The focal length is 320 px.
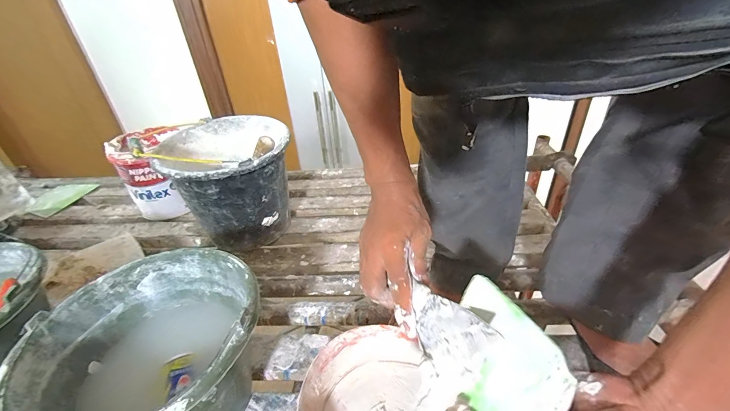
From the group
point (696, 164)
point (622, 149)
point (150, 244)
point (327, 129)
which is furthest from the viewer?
point (327, 129)

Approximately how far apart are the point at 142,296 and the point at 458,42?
508mm

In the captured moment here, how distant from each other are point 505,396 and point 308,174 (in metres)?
0.82

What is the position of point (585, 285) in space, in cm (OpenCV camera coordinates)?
(28.3, 10.3, 41.5)

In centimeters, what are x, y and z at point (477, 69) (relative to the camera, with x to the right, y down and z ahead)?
(5.7, -6.9, 16.5)

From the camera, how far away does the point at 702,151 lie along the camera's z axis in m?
0.30

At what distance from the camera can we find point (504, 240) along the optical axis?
508mm

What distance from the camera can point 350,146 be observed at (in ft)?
8.56

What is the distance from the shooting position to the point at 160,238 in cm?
77.7

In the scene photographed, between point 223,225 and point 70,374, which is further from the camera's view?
point 223,225

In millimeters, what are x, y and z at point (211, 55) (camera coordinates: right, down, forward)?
(-1047, -1022, 2210)

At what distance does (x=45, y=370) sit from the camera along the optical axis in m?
0.35

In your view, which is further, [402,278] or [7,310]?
[7,310]

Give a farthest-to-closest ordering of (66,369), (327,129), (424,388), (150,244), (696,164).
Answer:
(327,129) > (150,244) > (66,369) > (696,164) > (424,388)

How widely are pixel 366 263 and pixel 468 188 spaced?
206 millimetres

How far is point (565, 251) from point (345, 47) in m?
0.37

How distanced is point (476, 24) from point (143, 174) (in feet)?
2.73

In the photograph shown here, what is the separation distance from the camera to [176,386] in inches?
15.11

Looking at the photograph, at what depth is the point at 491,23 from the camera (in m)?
0.15

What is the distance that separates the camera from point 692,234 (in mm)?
333

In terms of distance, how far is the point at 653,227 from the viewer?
351mm

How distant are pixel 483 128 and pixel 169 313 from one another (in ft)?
1.66

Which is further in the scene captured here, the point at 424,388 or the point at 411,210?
the point at 411,210
